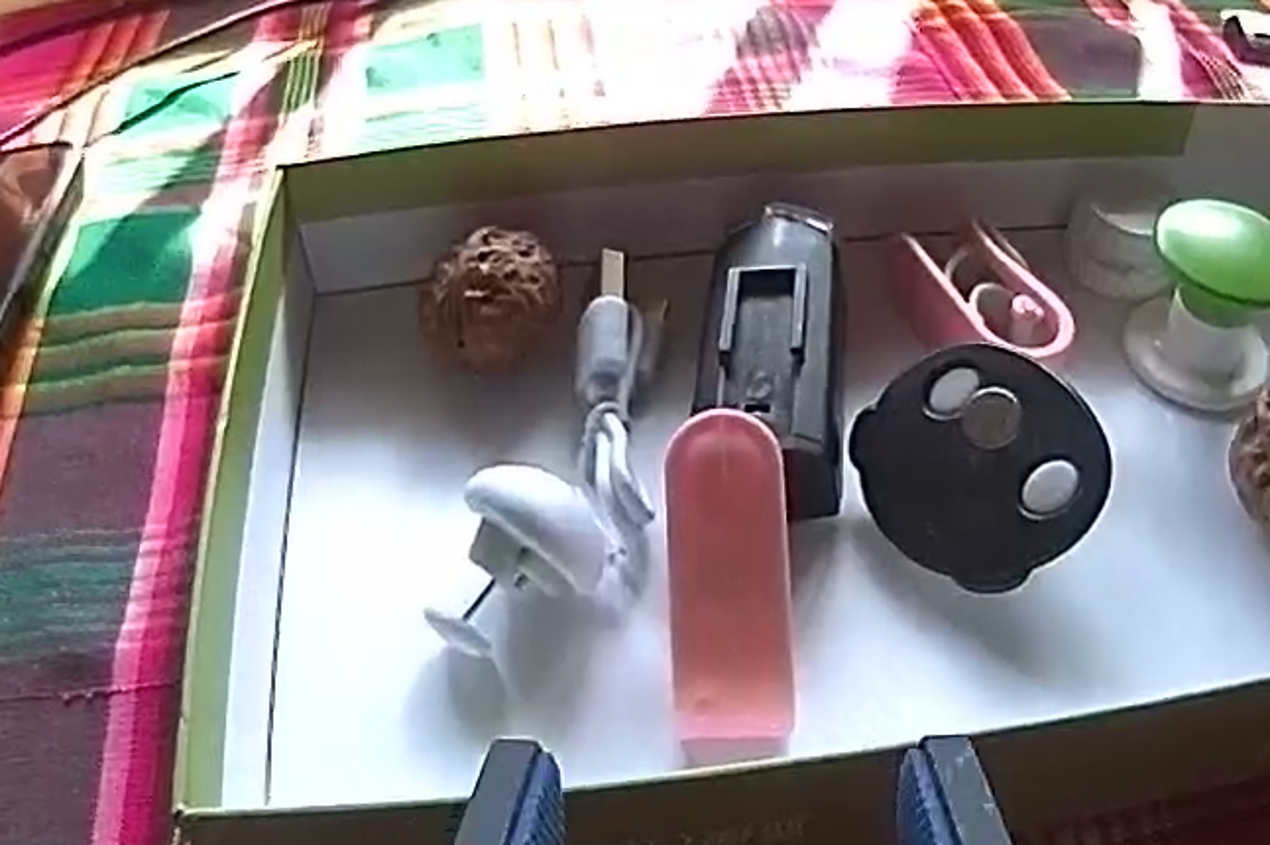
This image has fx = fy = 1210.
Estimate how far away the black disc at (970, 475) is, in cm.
21.0
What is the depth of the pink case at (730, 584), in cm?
17.3
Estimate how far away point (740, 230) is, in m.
0.241
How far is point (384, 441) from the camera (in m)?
0.226
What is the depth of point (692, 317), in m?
0.252
